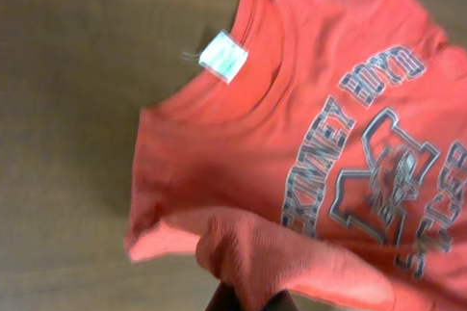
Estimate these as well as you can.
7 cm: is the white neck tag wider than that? No.
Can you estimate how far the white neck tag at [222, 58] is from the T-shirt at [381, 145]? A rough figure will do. 21 cm.
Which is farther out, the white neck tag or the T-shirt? The T-shirt.
